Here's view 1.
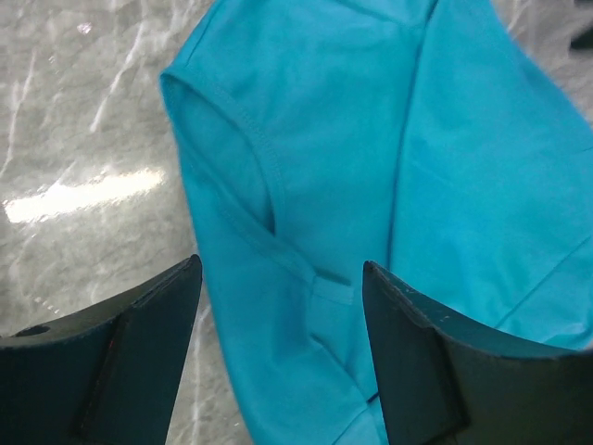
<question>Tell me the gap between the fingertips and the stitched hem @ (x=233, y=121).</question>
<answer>around 0.15 m</answer>
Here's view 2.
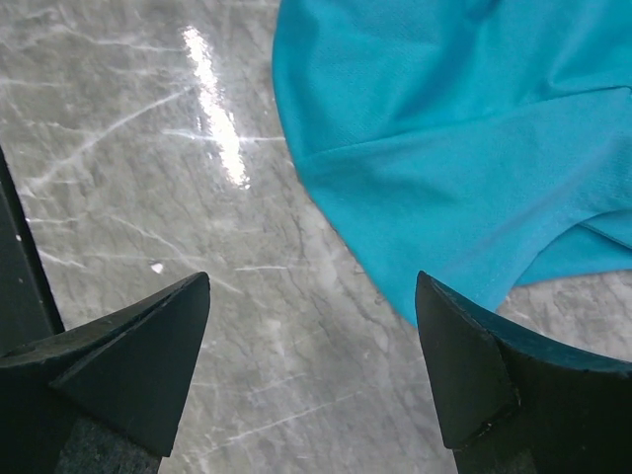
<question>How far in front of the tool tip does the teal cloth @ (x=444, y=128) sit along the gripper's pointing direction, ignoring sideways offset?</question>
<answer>around 0.09 m</answer>
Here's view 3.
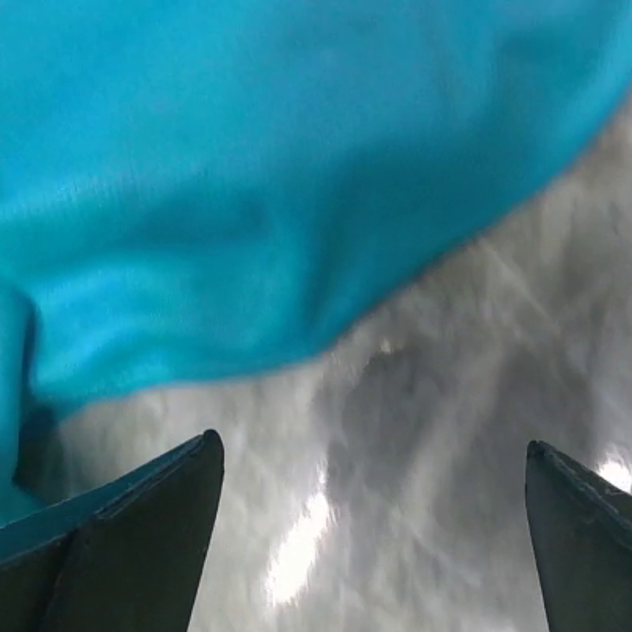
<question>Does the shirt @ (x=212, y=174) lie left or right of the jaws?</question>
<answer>left</answer>
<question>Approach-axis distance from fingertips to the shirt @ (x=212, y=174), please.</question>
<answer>around 0.04 m</answer>
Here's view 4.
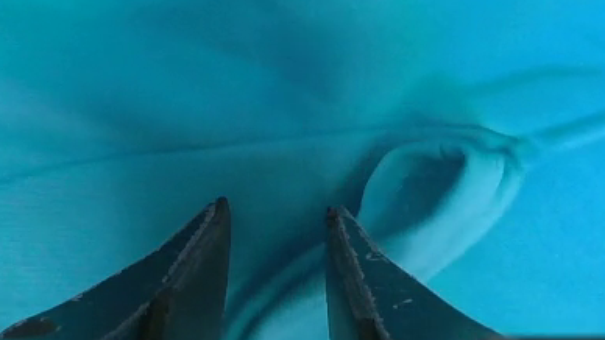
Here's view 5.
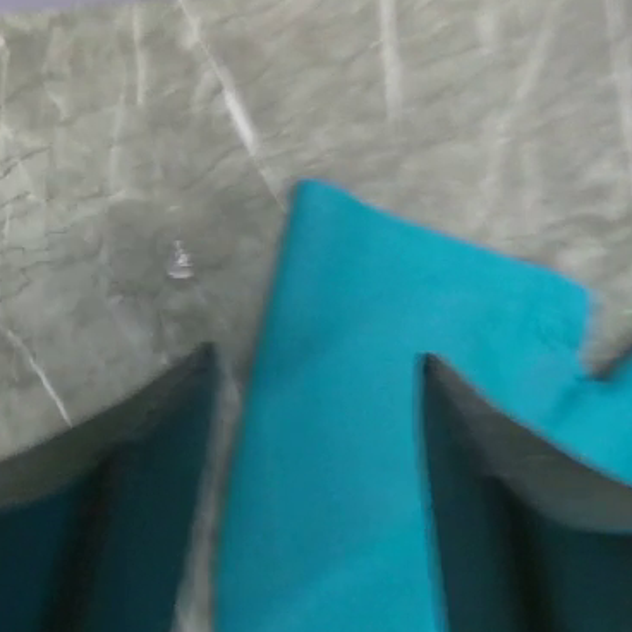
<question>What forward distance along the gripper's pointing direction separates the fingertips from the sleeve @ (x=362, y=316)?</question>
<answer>around 0.07 m</answer>
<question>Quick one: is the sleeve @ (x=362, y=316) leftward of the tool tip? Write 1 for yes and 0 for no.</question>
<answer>0</answer>
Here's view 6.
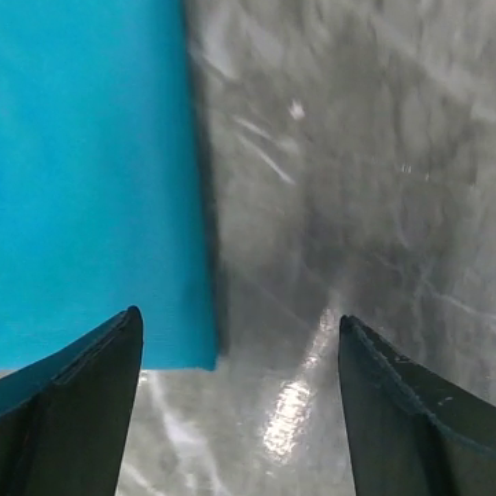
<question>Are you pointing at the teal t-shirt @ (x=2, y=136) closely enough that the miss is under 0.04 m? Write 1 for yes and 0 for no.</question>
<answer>0</answer>
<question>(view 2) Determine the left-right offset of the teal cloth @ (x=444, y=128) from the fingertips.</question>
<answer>right: 0.07 m</answer>
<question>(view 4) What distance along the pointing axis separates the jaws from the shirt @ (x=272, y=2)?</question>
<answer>around 0.04 m</answer>
